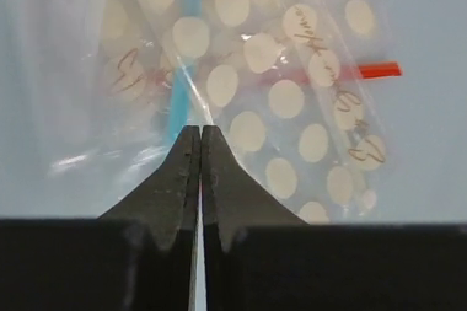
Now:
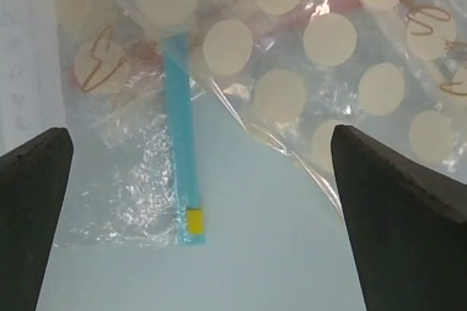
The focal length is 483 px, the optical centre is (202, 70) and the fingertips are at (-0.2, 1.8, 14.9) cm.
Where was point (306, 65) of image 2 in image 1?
[268, 113]
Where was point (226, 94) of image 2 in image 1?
[214, 119]
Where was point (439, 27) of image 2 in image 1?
[353, 108]
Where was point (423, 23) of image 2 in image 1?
[344, 103]
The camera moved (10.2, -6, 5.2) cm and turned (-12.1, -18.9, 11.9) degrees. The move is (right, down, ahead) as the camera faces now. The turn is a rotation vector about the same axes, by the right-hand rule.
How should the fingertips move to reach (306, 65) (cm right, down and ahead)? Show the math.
In image 1: (268, 113)
Lens distortion: small
With the camera's turn undone = (268, 113) rotated by (12.1, 18.9, -11.9) degrees = (443, -25)
Parallax in x = 443 - 306 = 137 px
Pixels from centre = 443 - 202 = 241 px
Depth = (focal length * move right - pixels from centre * move ahead) / parallax = (483 * 10.2 - 241 * 5.2) / 137 = (4926.6 - 1253.2) / 137 = 3673.4 / 137 = 26.8 cm
Right of the camera = (x - centre x) * depth / focal length = (306 - 202) * 26.8 / 483 = 5.8 cm
Down from the camera = (y - centre y) * depth / focal length = (65 - 70) * 26.8 / 483 = -0.3 cm
Offset = (right, down, depth) - fingertips = (5.8, -0.3, 26.8) - (-0.2, 1.8, 14.9) = (6.0, -2.1, 11.9) cm
Between the fingers? no
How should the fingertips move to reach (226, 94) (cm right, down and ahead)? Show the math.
In image 1: (214, 119)
Lens distortion: small
With the camera's turn undone = (214, 119) rotated by (12.1, 18.9, -11.9) degrees = (380, -5)
Parallax in x = 380 - 226 = 154 px
Pixels from centre = 380 - 202 = 178 px
Depth = (focal length * move right - pixels from centre * move ahead) / parallax = (483 * 10.2 - 178 * 5.2) / 154 = (4926.6 - 925.6) / 154 = 4001 / 154 = 26.0 cm
Right of the camera = (x - centre x) * depth / focal length = (226 - 202) * 26.0 / 483 = 1.3 cm
Down from the camera = (y - centre y) * depth / focal length = (94 - 70) * 26.0 / 483 = 1.3 cm
Offset = (right, down, depth) - fingertips = (1.3, 1.3, 26.0) - (-0.2, 1.8, 14.9) = (1.5, -0.5, 11.1) cm
Between the fingers? no
